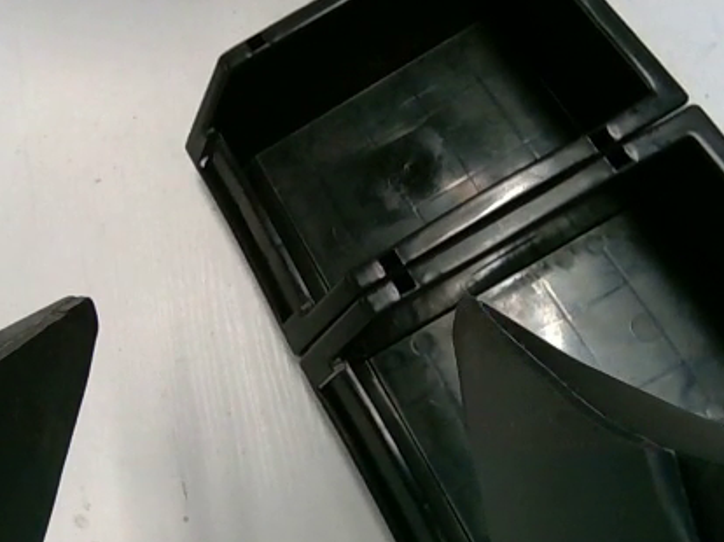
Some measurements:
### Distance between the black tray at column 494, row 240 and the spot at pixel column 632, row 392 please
15.8 cm

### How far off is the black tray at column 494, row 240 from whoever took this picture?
25.3 cm

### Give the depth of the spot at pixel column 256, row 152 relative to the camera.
35.3 cm

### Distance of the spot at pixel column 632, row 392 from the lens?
9.8 cm

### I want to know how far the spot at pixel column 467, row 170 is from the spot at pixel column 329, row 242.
7.6 cm

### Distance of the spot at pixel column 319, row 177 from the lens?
34.9 cm

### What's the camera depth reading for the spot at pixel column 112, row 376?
34.2 cm

